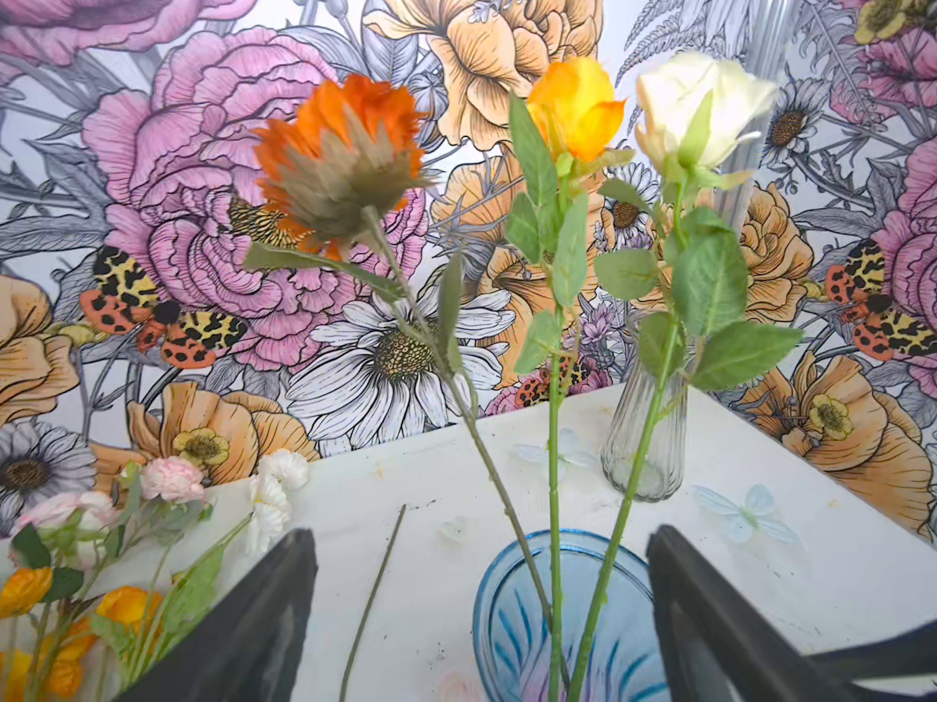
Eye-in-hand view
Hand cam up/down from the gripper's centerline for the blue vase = down
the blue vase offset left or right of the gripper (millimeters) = right: 16
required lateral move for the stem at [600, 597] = right
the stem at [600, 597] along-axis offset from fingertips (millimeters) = 69
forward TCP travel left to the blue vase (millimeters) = 56
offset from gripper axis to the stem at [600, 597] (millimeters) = right: 61 / down: 129
